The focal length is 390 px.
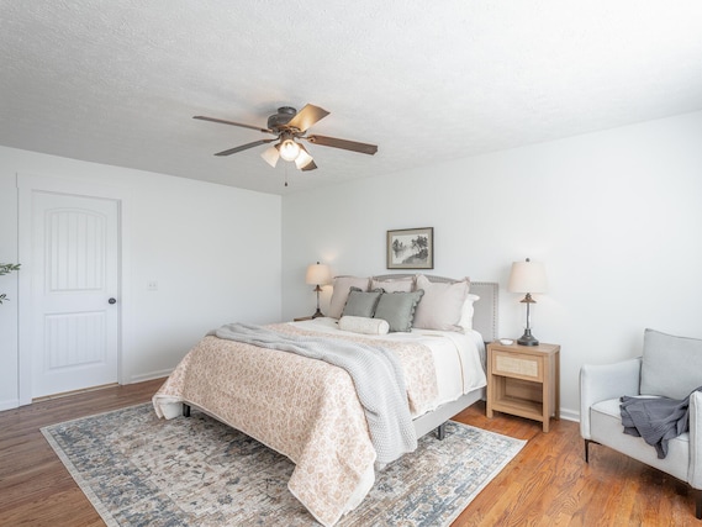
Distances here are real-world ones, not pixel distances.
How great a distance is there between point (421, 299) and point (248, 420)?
1.86 meters

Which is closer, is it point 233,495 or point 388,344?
point 233,495

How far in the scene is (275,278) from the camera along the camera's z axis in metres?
5.97

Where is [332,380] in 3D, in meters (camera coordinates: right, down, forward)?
(-0.11, 0.67, 2.21)

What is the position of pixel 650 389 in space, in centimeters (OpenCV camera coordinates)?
(207, 87, 264)

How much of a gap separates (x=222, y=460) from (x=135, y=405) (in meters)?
1.61

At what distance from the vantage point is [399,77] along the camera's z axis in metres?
2.31

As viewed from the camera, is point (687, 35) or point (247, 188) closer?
point (687, 35)

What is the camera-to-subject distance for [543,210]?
3.48 meters

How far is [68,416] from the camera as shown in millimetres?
3477

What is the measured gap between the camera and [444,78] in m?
2.32

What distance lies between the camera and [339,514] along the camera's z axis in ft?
6.48

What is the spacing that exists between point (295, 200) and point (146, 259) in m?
2.19

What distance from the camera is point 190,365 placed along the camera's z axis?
10.7 feet

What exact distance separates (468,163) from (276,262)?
3.26m

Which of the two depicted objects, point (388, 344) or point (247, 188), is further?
point (247, 188)

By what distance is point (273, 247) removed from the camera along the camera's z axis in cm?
594

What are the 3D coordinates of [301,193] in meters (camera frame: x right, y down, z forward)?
(-0.73, -1.04, 5.70)

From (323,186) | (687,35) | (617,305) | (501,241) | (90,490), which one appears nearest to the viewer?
(687,35)

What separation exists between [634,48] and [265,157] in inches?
90.1

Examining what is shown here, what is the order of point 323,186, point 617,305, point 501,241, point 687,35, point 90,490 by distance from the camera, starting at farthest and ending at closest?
point 323,186 → point 501,241 → point 617,305 → point 90,490 → point 687,35

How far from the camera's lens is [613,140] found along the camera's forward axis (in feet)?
10.2

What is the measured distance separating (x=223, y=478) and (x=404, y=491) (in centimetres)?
112
